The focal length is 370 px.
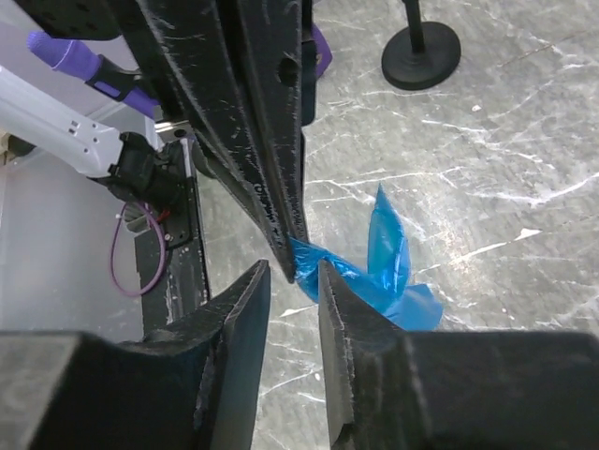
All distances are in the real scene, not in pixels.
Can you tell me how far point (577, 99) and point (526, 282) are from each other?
0.232m

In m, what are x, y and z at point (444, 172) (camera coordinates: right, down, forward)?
(0.176, -0.065, 0.469)

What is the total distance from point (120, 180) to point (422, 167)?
408 mm

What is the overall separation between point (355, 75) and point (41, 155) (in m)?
0.727

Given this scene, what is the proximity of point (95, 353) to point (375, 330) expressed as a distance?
0.058m

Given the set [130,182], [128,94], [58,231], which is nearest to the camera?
[128,94]

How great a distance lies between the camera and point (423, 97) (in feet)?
1.681

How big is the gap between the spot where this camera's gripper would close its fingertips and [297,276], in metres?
0.004

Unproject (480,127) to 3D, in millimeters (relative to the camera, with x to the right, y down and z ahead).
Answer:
(223, -122, 469)

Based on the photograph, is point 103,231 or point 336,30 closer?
point 336,30

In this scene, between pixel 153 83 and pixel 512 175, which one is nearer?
pixel 153 83

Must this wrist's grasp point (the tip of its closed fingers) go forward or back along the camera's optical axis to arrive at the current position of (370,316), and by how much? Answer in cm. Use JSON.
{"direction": "back", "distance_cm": 6.0}

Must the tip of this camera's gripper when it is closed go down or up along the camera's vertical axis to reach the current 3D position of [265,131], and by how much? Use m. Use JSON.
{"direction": "up", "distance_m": 0.051}

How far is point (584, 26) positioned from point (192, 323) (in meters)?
0.596

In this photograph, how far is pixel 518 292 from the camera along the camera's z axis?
1.303 feet

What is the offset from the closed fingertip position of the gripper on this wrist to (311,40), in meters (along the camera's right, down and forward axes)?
(0.007, -0.094, 0.003)

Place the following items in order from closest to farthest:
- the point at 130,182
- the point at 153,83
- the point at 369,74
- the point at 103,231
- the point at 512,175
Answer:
1. the point at 153,83
2. the point at 512,175
3. the point at 130,182
4. the point at 369,74
5. the point at 103,231

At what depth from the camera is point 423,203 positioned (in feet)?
1.530

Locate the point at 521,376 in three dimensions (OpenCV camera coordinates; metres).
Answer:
(0.019, 0.013, 0.031)

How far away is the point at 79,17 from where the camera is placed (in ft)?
0.668

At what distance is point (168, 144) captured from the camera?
651 mm

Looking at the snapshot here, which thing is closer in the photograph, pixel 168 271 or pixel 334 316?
pixel 334 316

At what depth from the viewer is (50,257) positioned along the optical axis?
70.5 cm

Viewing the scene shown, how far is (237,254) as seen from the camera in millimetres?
549

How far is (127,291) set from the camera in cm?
60.3

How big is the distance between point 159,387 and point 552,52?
58.4cm

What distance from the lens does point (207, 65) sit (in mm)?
118
